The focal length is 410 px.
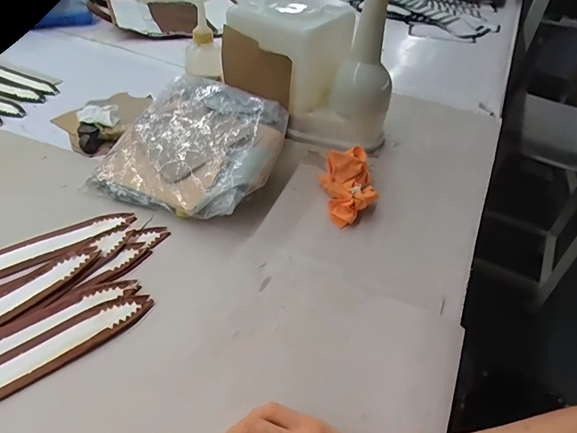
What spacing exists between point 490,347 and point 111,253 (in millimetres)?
1285

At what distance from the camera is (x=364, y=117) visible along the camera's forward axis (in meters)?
0.60

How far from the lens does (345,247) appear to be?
1.533ft

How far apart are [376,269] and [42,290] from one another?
0.34m

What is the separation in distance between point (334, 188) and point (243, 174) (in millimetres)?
116

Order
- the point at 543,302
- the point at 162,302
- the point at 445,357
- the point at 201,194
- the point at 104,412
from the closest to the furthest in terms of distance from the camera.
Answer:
the point at 104,412
the point at 445,357
the point at 162,302
the point at 201,194
the point at 543,302

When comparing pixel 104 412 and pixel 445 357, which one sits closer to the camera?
pixel 104 412

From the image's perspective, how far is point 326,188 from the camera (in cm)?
53.8

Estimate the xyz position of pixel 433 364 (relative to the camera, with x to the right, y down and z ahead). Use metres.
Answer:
(0.126, 0.128, 0.359)

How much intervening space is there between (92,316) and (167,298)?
0.224ft

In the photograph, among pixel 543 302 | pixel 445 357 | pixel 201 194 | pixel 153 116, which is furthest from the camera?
pixel 543 302

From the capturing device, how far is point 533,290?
1277 millimetres

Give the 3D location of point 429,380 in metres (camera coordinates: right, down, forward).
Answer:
(0.119, 0.138, 0.348)

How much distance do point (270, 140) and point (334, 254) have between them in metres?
0.17

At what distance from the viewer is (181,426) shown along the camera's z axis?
1.054ft

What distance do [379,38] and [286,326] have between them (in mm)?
405

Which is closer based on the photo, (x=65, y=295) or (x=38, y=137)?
(x=65, y=295)

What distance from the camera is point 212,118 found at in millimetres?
553

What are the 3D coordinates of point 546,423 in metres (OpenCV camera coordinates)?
(0.188, 0.150, 0.300)

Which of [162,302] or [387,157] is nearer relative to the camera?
[162,302]

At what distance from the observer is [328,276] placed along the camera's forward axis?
43.5 cm

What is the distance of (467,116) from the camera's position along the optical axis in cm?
71.4

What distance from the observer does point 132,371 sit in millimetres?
349
